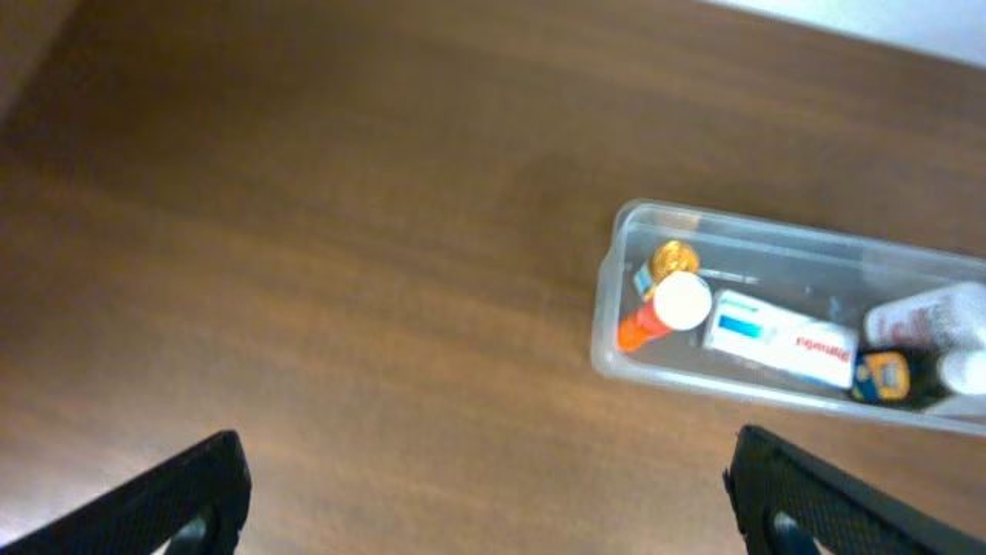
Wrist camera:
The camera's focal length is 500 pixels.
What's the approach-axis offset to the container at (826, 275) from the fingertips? Roughly 32.1 centimeters ahead of the tips.
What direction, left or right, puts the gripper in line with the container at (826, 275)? Should be right.
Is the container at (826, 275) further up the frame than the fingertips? Yes.
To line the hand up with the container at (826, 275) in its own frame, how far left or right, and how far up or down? Move 29.1 centimeters right and 11.6 centimeters down.
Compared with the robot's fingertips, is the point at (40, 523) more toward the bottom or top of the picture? The point at (40, 523) is nearer the bottom of the picture than the robot's fingertips.
